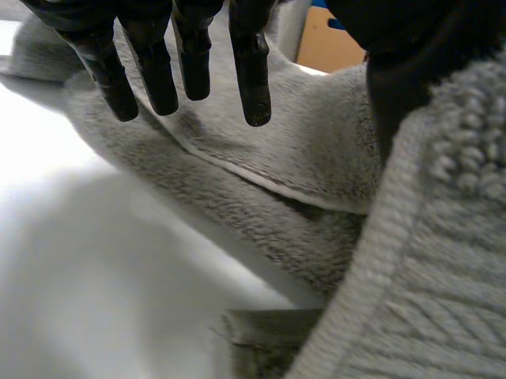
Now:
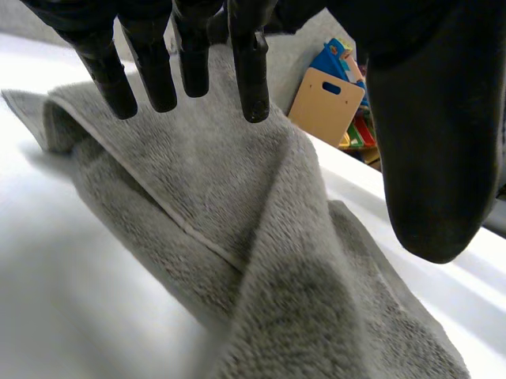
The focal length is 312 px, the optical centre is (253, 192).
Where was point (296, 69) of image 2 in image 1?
[297, 12]
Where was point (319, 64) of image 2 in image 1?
[320, 2]
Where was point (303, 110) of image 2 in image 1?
[311, 54]
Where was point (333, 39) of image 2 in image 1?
out of view
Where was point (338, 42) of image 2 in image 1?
out of view
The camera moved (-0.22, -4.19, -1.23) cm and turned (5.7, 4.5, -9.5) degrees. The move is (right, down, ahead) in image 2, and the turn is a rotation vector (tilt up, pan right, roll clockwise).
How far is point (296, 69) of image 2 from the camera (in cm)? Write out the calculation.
Same point in image 1: (297, 12)
Lens distortion: small
Without the rotation = (297, 12) rotated by (-5.7, -4.5, 9.5) degrees = (296, 60)
Shift in y = 60 − 69 = -9 px, too small to triangulate
Depth ≈ 132.2 cm
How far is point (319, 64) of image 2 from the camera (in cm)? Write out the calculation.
Same point in image 1: (320, 2)
Lens distortion: small
Without the rotation = (320, 2) rotated by (-5.7, -4.5, 9.5) degrees = (318, 55)
Shift in y = 55 − 64 = -9 px, too small to triangulate
Depth ≈ 133.6 cm
